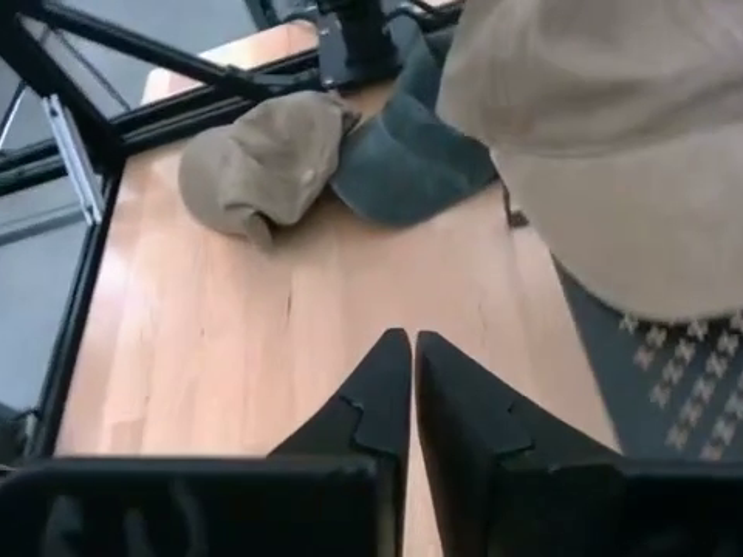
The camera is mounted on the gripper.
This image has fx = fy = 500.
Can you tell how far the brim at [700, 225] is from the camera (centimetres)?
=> ~20.9 centimetres
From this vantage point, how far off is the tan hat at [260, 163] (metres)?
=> ~0.477 metres
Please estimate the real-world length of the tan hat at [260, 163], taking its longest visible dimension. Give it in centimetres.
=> ~17.5 centimetres
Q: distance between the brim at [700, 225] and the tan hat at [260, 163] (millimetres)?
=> ~370 millimetres
